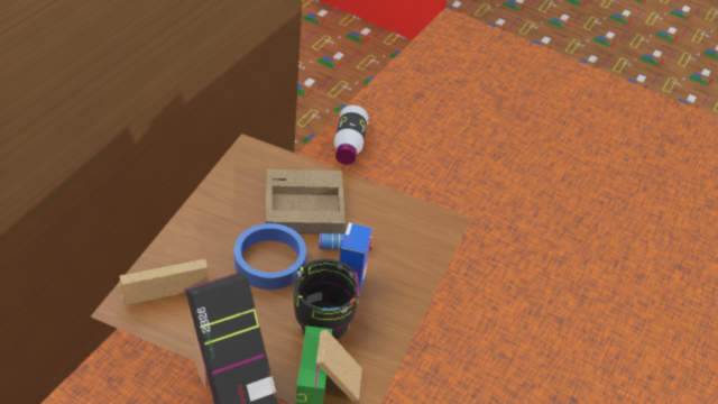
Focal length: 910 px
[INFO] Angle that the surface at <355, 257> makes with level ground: 90 deg
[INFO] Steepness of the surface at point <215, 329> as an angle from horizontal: 51 deg
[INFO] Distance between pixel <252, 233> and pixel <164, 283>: 139 millimetres
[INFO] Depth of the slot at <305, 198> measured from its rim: 16 millimetres
